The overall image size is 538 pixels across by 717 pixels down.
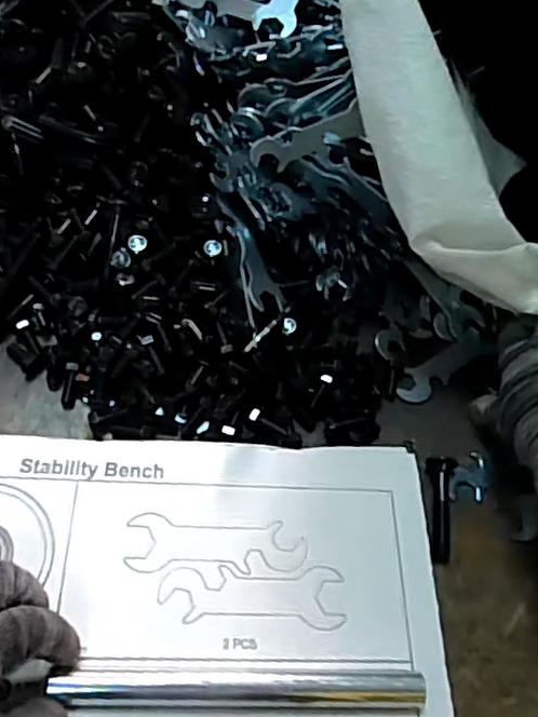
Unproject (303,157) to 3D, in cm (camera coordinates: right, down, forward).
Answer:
(2.3, -13.4, 43.4)

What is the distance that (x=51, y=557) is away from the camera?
0.34m

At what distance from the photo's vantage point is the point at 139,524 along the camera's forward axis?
356mm

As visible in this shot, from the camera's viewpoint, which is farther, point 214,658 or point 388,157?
point 388,157

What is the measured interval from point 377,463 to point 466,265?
0.415ft

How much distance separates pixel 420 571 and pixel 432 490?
0.195ft

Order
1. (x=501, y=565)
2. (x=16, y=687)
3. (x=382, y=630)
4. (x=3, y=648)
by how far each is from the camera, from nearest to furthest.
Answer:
(x=3, y=648) → (x=16, y=687) → (x=382, y=630) → (x=501, y=565)

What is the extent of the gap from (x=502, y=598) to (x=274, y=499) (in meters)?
0.14

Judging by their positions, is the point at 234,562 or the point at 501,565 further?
the point at 501,565

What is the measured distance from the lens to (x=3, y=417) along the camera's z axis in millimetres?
398

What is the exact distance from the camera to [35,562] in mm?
339

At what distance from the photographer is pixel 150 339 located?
39.8 centimetres

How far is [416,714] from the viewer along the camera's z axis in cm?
32.9

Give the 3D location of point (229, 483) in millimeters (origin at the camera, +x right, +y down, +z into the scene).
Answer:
(-22, 70, 377)

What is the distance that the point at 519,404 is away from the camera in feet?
1.20

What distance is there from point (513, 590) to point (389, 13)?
0.33 meters

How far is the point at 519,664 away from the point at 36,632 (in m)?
0.25

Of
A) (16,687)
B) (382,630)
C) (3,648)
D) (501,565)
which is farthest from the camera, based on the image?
(501,565)

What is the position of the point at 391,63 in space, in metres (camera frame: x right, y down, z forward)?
(0.066, -0.159, 0.349)

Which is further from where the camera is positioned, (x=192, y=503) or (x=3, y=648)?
(x=192, y=503)

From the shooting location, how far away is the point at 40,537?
13.61 inches

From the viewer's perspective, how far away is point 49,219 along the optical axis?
0.42 metres

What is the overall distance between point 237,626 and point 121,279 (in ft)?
0.67
